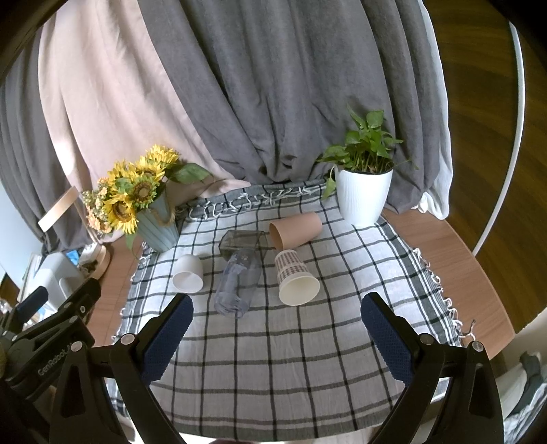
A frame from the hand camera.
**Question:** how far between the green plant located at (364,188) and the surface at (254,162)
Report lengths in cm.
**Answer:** 30.7

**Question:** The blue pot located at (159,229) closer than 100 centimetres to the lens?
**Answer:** Yep.

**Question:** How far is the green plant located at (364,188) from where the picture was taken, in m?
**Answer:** 0.413

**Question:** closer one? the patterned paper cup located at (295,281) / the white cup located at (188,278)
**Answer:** patterned paper cup

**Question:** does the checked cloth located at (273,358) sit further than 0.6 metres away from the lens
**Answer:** Nope.

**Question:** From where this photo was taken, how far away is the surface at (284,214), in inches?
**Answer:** 22.9

